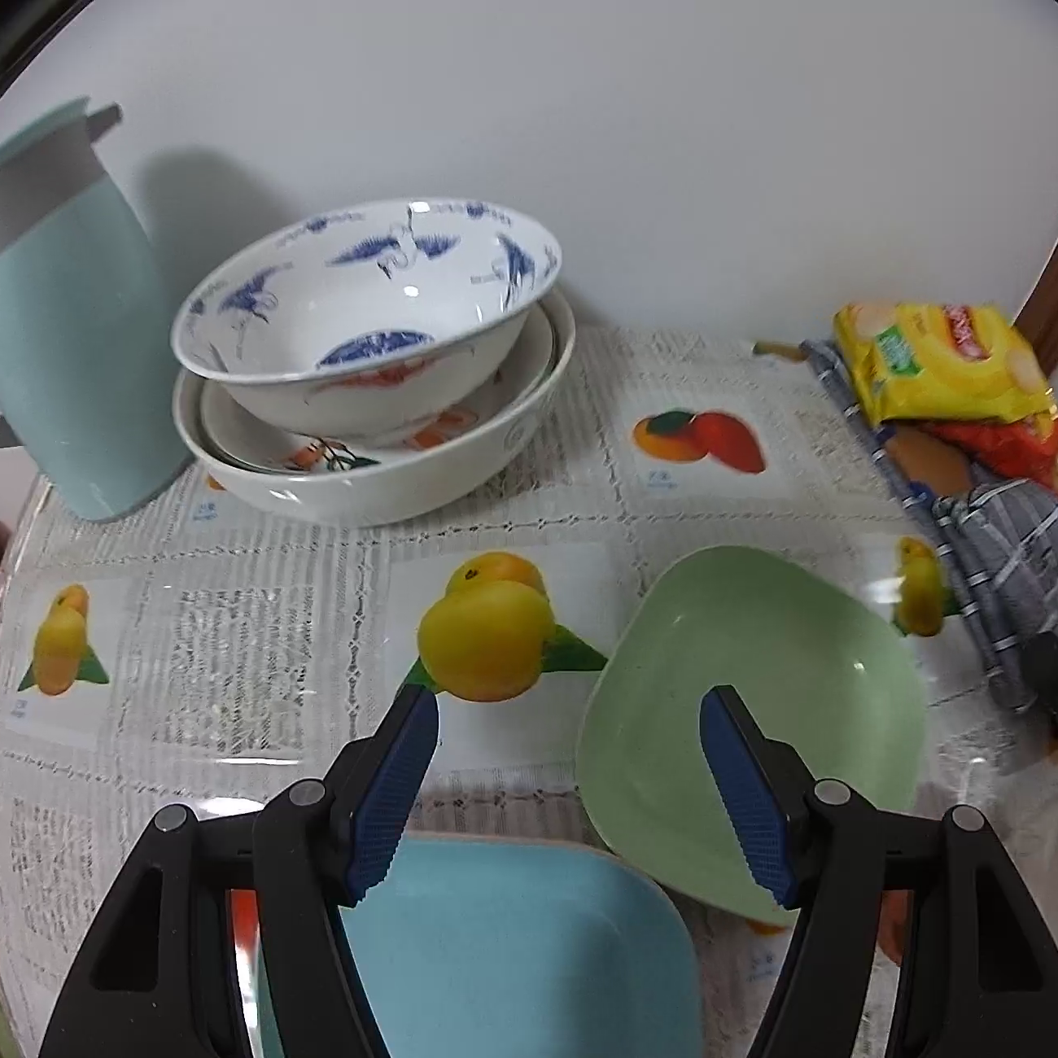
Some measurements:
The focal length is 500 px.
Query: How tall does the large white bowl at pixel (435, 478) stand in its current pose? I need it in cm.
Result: The large white bowl at pixel (435, 478) stands 6.4 cm high.
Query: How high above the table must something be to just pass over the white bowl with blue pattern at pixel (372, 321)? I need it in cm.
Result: The top of the white bowl with blue pattern at pixel (372, 321) is 9.8 cm above the table.
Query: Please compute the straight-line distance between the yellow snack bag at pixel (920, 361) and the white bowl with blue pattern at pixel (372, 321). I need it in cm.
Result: The real-world distance between the yellow snack bag at pixel (920, 361) and the white bowl with blue pattern at pixel (372, 321) is approximately 35.6 cm.
